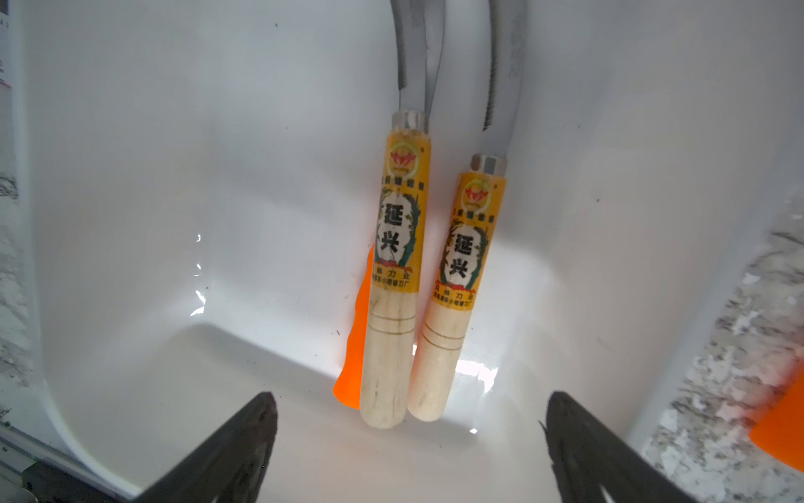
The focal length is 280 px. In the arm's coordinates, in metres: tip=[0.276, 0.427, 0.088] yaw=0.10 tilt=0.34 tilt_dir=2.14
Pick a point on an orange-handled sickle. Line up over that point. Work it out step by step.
Orange-handled sickle: at (347, 385)
Where the gripper would land: (422, 330)
Gap right in the picture ≈ -0.044 m
Gap up in the picture ≈ -0.034 m
Picture right, in the arm's axes = (cos(yaw), sin(yaw)) = (cos(0.10), sin(0.10)) = (0.995, 0.100)
Picture up, in the arm's axes = (-sin(yaw), cos(yaw)) = (-0.100, 0.995)
Move = gap right × picture right + gap up × picture up = -0.044 × (0.995, 0.100) + (-0.034) × (-0.100, 0.995) = (-0.040, -0.038) m
New position = tip + move = (0.276, 0.427) + (-0.040, -0.038) = (0.236, 0.389) m
Length of the move = √((-0.040)² + (-0.038)²) = 0.055 m
Already lined up (within 0.02 m)? 0.055 ≥ 0.02, so no
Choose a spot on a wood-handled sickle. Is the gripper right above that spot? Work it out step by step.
Wood-handled sickle: at (481, 184)
Where the gripper would land: (422, 330)
Gap right in the picture ≈ 0.027 m
Gap up in the picture ≈ 0.074 m
Picture right, in the arm's axes = (cos(yaw), sin(yaw)) = (cos(0.10), sin(0.10)) = (0.995, 0.100)
Picture up, in the arm's axes = (-sin(yaw), cos(yaw)) = (-0.100, 0.995)
Move = gap right × picture right + gap up × picture up = 0.027 × (0.995, 0.100) + 0.074 × (-0.100, 0.995) = (0.019, 0.076) m
New position = tip + move = (0.276, 0.427) + (0.019, 0.076) = (0.295, 0.503) m
Length of the move = √(0.019² + 0.076²) = 0.078 m
Lined up (within 0.02 m)? 0.078 ≥ 0.02, so no
